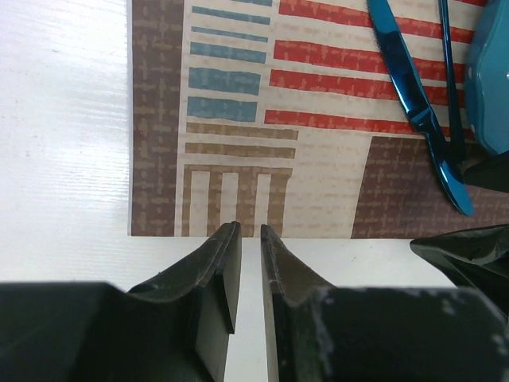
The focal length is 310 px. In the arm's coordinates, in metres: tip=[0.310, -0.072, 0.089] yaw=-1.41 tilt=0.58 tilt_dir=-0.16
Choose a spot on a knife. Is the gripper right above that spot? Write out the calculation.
Knife: at (403, 75)
Where the gripper would land: (230, 180)
Gap right in the image ≈ 0.123 m
Gap up in the image ≈ 0.072 m
Image right, in the arm's axes = (cos(yaw), sin(yaw)) = (cos(-1.41), sin(-1.41)) = (0.160, -0.987)
Image up, in the arm's axes = (-sin(yaw), cos(yaw)) = (0.987, 0.160)
Move = gap right · image right + gap up · image up = 0.123 · (0.160, -0.987) + 0.072 · (0.987, 0.160) = (0.091, -0.110) m
New position = tip + move = (0.310, -0.072) + (0.091, -0.110) = (0.401, -0.182) m
Length of the move = √(0.091² + (-0.110)²) = 0.143 m
Lined up (within 0.02 m)? 0.143 ≥ 0.02, so no
